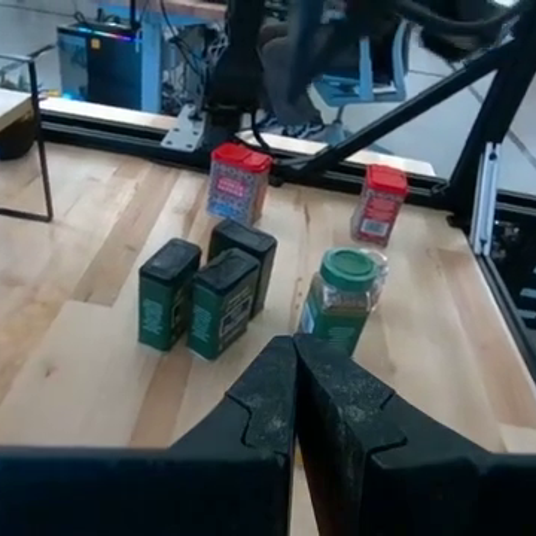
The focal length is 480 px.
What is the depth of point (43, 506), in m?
0.04
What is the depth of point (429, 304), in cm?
53.3
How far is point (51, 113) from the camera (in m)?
0.78
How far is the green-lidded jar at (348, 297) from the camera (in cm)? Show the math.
True span ≈ 5.4 cm
Edge pixels: (311, 281), (372, 308)
Span in the image = √((372 - 311)² + (308 - 281)²) = 67 px
Distance = focal length · true span / span in the image = 480 · 5.4 / 67 = 38.7 cm
